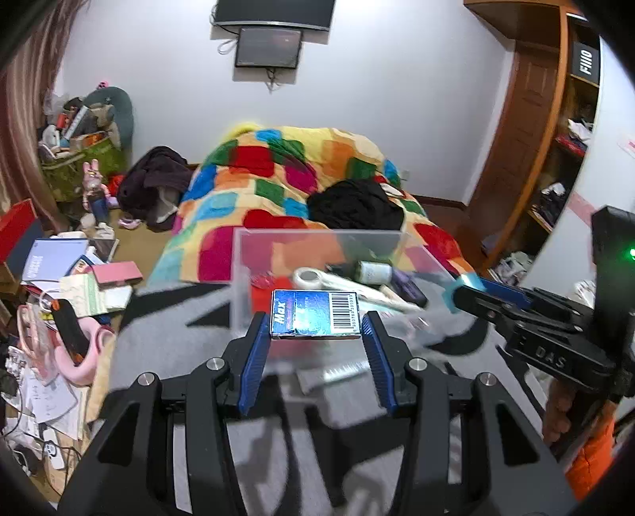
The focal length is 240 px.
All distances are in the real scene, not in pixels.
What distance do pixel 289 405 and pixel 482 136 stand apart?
2.627 m

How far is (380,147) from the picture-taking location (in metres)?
1.775

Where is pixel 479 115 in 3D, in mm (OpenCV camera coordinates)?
(1507, -1316, 1622)

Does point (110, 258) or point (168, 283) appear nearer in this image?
point (168, 283)

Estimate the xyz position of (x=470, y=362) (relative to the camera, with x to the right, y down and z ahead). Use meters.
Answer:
(0.200, 0.140, 0.252)

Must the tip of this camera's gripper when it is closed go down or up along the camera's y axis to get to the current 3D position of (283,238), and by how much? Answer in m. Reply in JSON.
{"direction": "up", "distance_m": 0.058}

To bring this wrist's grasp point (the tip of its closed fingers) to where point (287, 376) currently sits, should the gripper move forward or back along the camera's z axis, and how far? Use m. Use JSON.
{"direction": "forward", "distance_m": 0.088}

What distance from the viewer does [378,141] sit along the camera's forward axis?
173.1cm

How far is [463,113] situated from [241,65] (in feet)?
6.033

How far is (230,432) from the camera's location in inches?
6.27

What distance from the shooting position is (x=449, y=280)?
277 mm

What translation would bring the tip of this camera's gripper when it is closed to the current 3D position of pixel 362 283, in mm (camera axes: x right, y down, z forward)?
(62, 3, 201)

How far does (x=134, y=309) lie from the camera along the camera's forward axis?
24.2cm

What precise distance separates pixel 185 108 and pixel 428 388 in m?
1.826

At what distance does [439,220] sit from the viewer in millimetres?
1989

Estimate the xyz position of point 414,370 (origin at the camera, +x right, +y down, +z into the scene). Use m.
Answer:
(0.032, 0.038, 0.069)

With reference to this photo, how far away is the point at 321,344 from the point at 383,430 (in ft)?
0.349

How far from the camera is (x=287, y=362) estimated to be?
20.8 cm

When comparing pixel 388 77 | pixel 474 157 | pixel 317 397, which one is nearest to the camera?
pixel 317 397

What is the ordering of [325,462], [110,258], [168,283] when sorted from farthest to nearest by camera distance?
1. [110,258]
2. [168,283]
3. [325,462]

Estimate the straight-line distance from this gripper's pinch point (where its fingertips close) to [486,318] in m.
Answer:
0.119

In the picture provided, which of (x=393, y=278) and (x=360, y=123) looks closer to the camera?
(x=393, y=278)

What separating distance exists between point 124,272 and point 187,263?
32.3cm

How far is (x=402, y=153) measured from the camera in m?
1.845

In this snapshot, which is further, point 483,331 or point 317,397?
point 483,331

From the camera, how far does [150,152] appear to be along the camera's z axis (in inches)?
30.52

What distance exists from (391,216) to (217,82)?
1.414 meters
